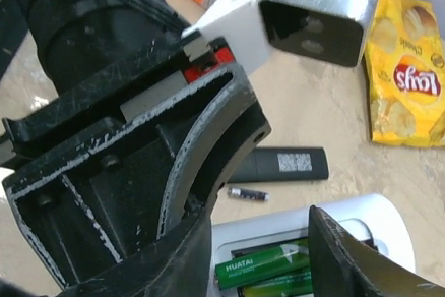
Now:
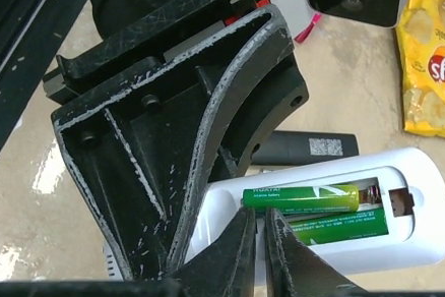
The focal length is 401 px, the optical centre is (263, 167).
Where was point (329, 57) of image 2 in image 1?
[296, 68]
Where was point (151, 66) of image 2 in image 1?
[109, 128]
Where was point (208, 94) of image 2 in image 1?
[172, 156]
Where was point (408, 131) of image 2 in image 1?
[376, 142]
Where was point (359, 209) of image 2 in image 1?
hidden
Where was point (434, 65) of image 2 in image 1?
[399, 74]
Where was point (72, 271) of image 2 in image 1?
out of view
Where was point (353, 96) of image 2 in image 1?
[320, 107]
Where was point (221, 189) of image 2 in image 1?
hidden
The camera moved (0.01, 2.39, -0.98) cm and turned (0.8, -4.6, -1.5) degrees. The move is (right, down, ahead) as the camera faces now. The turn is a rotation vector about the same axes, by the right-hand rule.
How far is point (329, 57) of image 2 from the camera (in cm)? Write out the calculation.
Match in image 1: (296, 68)
Lens distortion: small
Without the rotation = (296, 68) rotated by (-0.8, 4.6, 1.5) degrees = (331, 74)
Disparity in y = 74 - 57 = 17 px
Pixels from centre = 74 - 167 = -93 px
Depth = (focal length * move down - pixels from centre * move ahead) / disparity = (401 * 2.39 - (-93) * (-0.98)) / 17 = (958.39 - 91.14) / 17 = 867.25 / 17 = 51.0 cm
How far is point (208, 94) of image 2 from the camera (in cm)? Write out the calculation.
Match in image 1: (172, 156)
Lens distortion: small
Without the rotation = (172, 156) rotated by (-0.8, 4.6, 1.5) degrees = (206, 160)
Disparity in y = 160 - 94 = 66 px
Pixels from centre = 160 - 167 = -7 px
Depth = (focal length * move down - pixels from centre * move ahead) / disparity = (401 * 2.39 - (-7) * (-0.98)) / 66 = (958.39 - 6.86) / 66 = 951.53 / 66 = 14.4 cm
